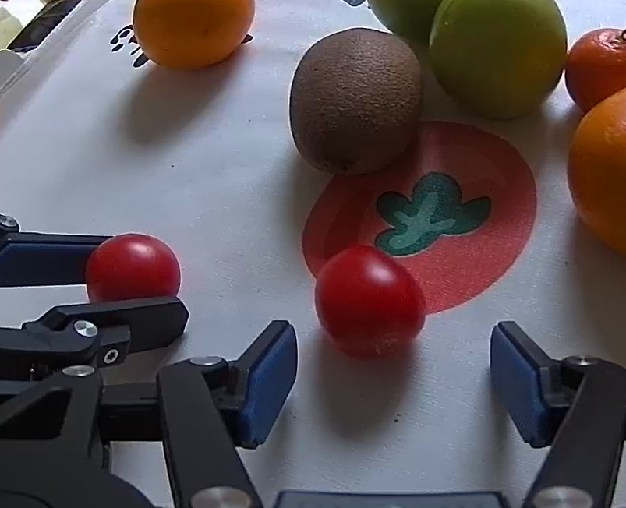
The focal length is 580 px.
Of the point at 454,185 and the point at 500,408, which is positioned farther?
the point at 454,185

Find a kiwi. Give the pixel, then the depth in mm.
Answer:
(355, 111), 192 mm

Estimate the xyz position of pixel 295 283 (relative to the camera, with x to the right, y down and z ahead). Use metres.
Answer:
(-0.006, 0.010, 0.195)

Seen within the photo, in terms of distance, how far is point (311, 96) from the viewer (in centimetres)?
20.2

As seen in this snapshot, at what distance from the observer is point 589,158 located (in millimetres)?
154

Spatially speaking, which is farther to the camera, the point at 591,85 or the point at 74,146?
the point at 74,146

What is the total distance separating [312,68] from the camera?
20.7cm

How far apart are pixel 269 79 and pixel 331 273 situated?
129 millimetres

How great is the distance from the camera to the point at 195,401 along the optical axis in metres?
0.09

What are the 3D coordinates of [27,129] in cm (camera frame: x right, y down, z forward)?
(-16.1, -6.5, 29.1)

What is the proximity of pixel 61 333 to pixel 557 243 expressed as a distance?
0.15 m

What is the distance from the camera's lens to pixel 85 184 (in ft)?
0.83

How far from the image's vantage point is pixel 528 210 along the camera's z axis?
0.19m

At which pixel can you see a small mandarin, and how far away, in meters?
(611, 68), 0.180 meters

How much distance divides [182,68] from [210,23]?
3.0cm

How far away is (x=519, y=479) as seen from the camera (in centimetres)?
14.2

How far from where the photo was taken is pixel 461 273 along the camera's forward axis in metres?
0.18

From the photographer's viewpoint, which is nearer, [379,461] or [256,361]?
[256,361]

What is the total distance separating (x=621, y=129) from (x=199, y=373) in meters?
0.13
